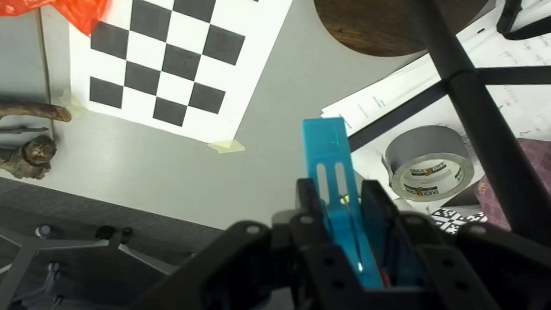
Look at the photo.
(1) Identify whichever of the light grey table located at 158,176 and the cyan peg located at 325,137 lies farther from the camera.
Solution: The light grey table.
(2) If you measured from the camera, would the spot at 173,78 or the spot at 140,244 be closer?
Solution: The spot at 173,78.
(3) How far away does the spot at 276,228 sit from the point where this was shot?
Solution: 130 mm.
